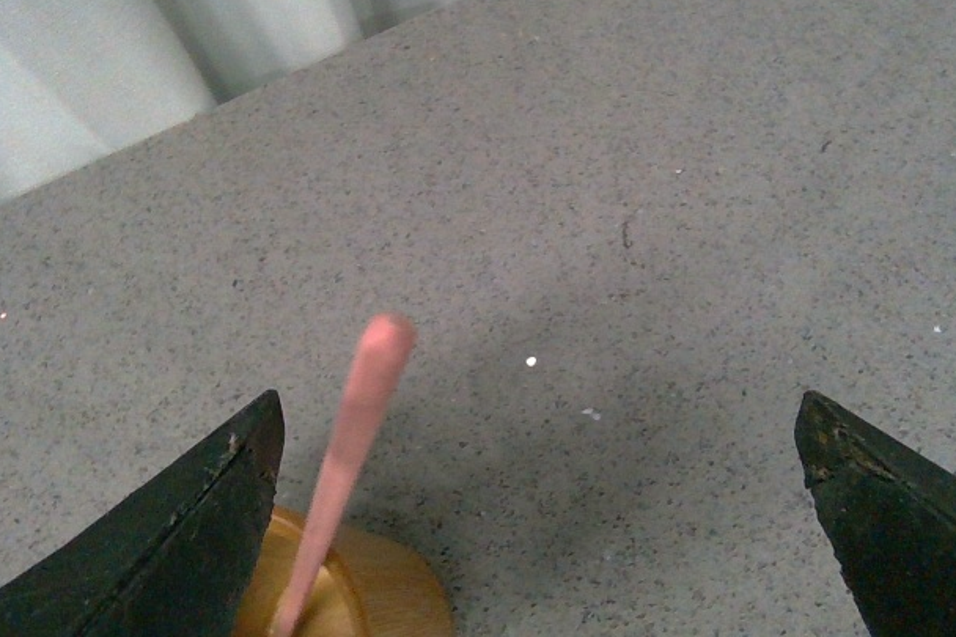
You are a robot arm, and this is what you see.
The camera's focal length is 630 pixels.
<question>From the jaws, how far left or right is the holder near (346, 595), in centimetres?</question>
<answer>3.9 to the left</answer>
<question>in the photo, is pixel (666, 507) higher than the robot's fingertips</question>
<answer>no</answer>
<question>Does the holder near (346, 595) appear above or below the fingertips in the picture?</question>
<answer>below</answer>
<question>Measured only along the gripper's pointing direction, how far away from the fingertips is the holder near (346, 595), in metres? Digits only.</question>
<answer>0.016</answer>
